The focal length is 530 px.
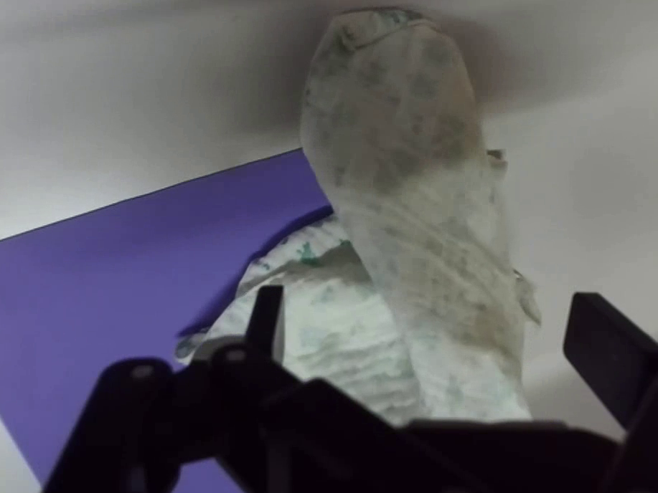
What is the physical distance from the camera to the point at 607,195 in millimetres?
304

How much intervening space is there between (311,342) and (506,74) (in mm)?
166

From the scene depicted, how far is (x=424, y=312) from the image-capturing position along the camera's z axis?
7.91 inches

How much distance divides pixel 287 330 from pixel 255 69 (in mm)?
121

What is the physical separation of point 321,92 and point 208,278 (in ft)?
0.342

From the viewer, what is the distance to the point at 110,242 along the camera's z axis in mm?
242

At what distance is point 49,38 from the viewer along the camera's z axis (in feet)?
0.700

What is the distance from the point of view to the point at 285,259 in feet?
0.832

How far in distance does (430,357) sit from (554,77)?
0.557ft

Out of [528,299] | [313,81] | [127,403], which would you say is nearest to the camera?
[127,403]

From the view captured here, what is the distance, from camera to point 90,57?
8.62 inches

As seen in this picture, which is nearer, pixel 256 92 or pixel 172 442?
pixel 172 442

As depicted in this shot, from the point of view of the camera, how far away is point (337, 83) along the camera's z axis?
23.3 cm

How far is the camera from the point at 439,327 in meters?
0.200

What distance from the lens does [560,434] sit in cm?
9.5

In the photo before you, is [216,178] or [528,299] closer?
[216,178]

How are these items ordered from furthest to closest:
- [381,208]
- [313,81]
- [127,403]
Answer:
[313,81] → [381,208] → [127,403]

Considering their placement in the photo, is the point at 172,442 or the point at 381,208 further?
the point at 381,208

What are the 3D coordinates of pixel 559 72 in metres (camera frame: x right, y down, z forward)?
(0.120, -0.090, 0.273)

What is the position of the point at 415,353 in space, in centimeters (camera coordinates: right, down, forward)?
(3.3, 4.1, 20.2)

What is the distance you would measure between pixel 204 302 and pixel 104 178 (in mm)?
75

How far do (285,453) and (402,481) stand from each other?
0.098 feet

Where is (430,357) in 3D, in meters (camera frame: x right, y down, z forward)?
(0.038, 0.042, 0.199)
